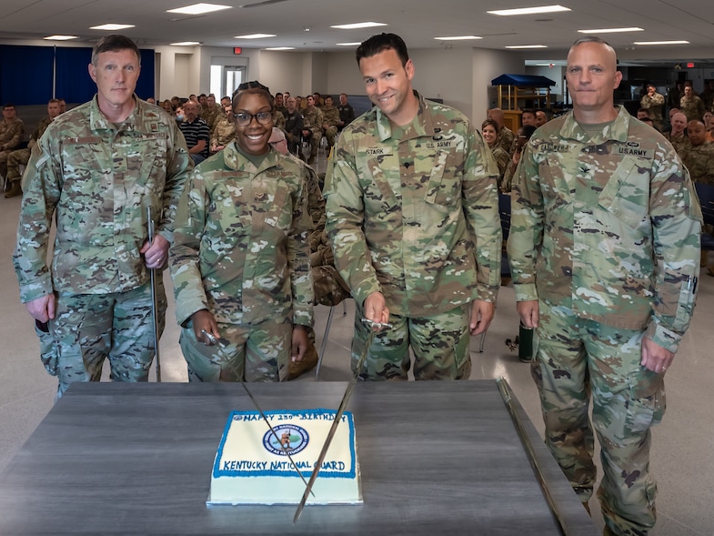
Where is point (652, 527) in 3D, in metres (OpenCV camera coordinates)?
(0.94, 0.82, 2.32)

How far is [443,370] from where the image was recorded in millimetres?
2438

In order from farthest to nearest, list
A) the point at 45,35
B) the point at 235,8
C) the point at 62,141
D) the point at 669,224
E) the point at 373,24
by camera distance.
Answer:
the point at 45,35, the point at 373,24, the point at 235,8, the point at 62,141, the point at 669,224

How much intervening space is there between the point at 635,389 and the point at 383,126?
44.8 inches

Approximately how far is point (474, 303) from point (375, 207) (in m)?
0.45

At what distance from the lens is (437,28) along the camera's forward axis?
50.0 ft

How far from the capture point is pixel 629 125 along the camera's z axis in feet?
7.23

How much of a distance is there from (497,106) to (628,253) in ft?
68.9

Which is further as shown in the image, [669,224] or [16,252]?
[16,252]

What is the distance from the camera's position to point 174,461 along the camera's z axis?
4.75 feet

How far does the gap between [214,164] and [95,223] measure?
543mm

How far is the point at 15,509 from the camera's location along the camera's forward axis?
129cm

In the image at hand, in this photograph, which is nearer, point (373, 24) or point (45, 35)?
point (373, 24)

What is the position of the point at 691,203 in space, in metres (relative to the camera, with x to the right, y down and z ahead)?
(0.96, -0.19, 2.11)

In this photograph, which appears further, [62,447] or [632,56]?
[632,56]

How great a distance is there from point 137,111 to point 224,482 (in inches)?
69.3

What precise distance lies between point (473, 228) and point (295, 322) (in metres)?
0.68

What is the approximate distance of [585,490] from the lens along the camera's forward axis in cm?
249

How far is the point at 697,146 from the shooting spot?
779cm

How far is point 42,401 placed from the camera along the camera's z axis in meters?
3.79

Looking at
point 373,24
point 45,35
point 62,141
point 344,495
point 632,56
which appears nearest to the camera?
point 344,495

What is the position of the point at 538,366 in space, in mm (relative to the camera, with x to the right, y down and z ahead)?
(610, 331, 2468)

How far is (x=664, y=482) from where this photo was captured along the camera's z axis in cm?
292
